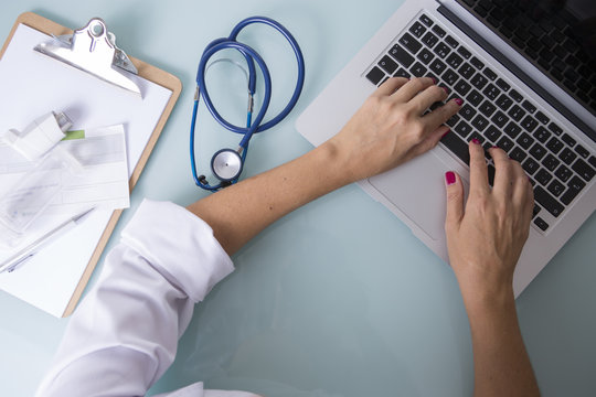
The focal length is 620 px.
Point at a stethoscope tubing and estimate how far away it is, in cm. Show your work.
Location: (252, 87)
Endpoints: (205, 189), (272, 21)
Size in pixels = sqrt((272 - 205)**2 + (189 - 21)**2) = 181 px
True size ~ 21.2 cm
Depth = focal length * true size / size in pixels = 620 * 21.2 / 181 = 72.6 cm
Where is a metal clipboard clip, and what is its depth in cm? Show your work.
Location: (93, 54)
Endpoints: (52, 35), (137, 73)
Size in pixels = sqrt((137 - 52)**2 + (73 - 35)**2) = 93 px
True size ~ 10.8 cm
Depth = focal length * true size / size in pixels = 620 * 10.8 / 93 = 72.0 cm
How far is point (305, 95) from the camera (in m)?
0.757
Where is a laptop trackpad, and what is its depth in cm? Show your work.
Location: (417, 192)
Endpoints: (402, 164), (444, 237)
Size in pixels = sqrt((444 - 402)**2 + (237 - 164)**2) = 84 px
True size ~ 9.8 cm
Depth = focal length * true size / size in pixels = 620 * 9.8 / 84 = 72.3 cm
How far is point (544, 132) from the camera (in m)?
0.717
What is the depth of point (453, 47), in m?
0.725
